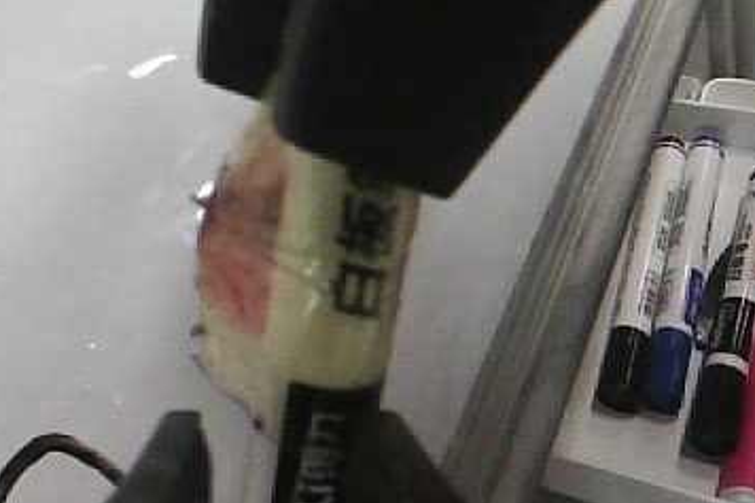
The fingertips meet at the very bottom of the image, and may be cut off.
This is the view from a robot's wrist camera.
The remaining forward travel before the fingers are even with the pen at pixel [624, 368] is 28.5 centimetres.
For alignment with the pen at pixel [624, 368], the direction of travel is right.
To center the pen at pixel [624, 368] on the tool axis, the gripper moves 14.9 centimetres to the right and 15.2 centimetres down.
